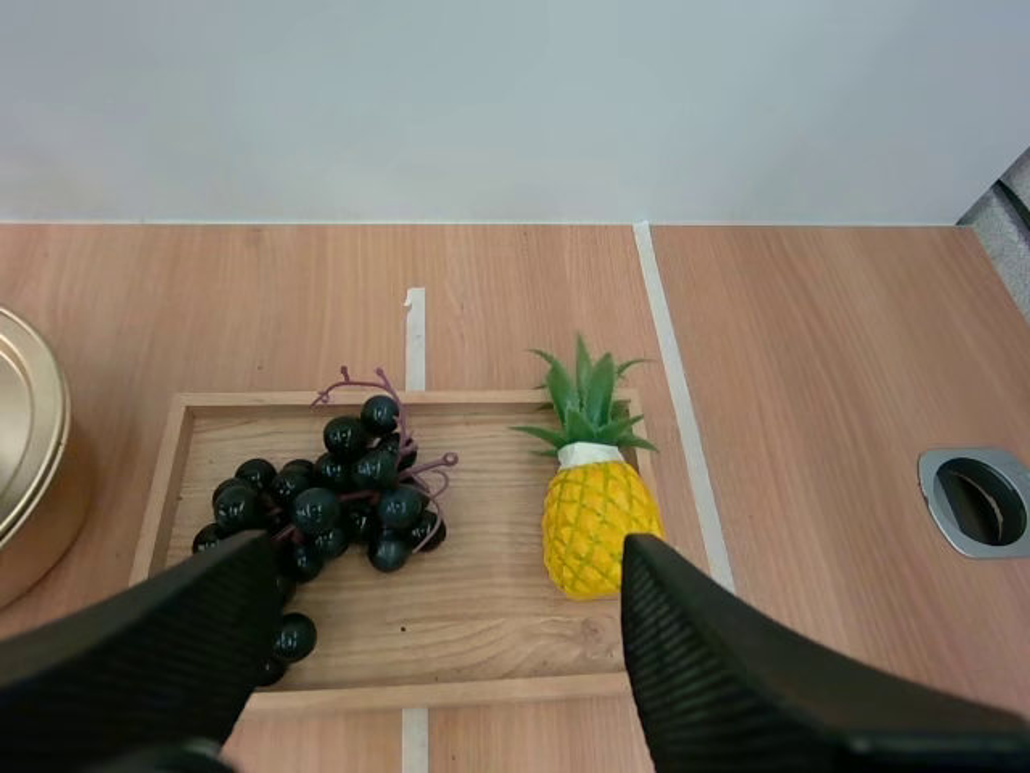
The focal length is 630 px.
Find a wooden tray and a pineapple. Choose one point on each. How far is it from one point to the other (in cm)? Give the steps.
Wooden tray: at (470, 627), depth ≈ 30.6 cm
Pineapple: at (599, 503), depth ≈ 28.4 cm
Gap in the image plane ≈ 8.8 cm
Depth gap = 30.6 - 28.4 = 2.2 cm
Total distance = sqrt(gap in the image plane^2 + depth gap^2) = sqrt(8.8^2 + 2.2^2) = 9.1 cm
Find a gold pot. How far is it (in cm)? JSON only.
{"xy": [44, 479], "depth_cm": 26.3}
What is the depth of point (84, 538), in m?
0.32
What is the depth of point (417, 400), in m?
0.35
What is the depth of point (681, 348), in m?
0.41
